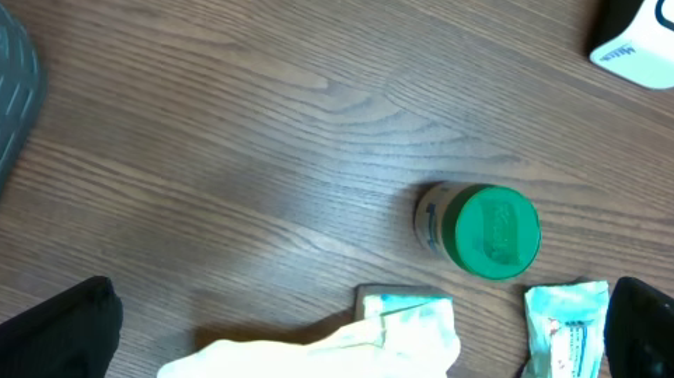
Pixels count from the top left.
1. How should the TCP move, along its own three axes, to reach the wipes packet located at 551,304 (centimetres)? Leave out the unit. Count left and up and forward as positive.
(-18.1, -22.4, +21.9)
